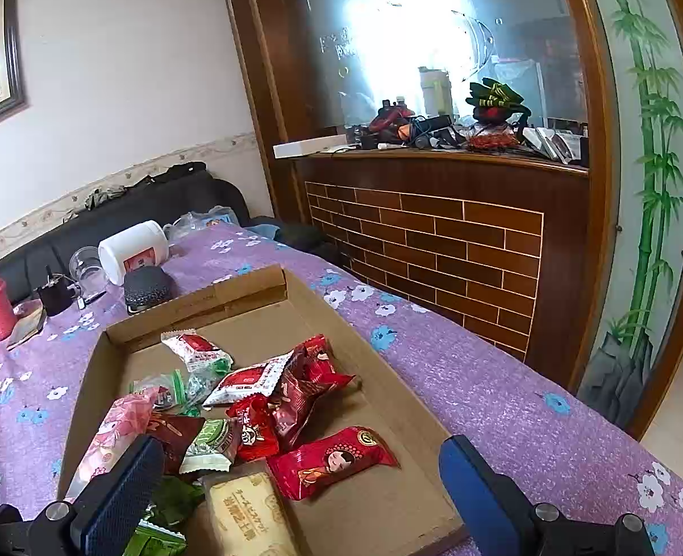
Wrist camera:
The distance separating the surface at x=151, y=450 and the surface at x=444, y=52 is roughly 113 cm.
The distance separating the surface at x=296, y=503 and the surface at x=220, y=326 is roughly 22 cm.
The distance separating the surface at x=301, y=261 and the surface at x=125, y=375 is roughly 26 cm.
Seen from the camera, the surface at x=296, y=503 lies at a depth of 15 cm.
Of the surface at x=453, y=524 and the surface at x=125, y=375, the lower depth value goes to the surface at x=453, y=524.
